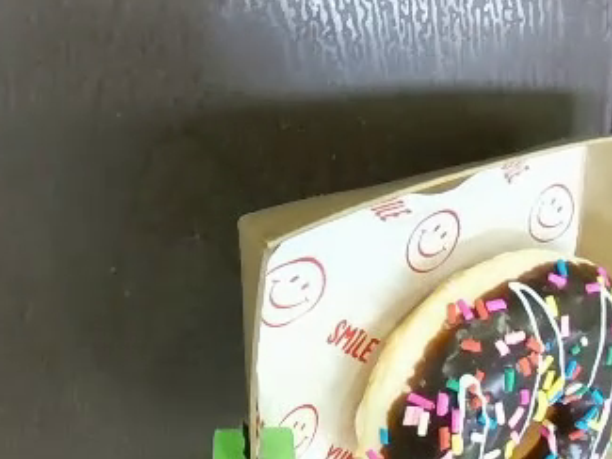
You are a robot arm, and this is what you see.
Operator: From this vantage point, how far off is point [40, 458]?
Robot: Close to 22.8 cm.
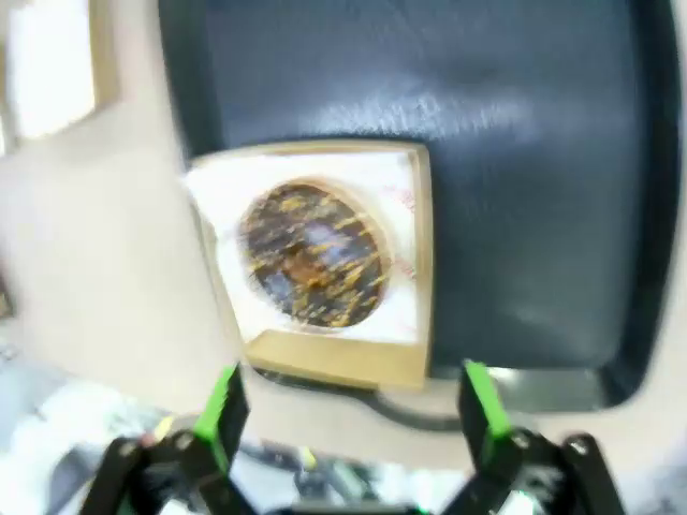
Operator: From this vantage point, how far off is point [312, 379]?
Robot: Close to 26.7 cm.
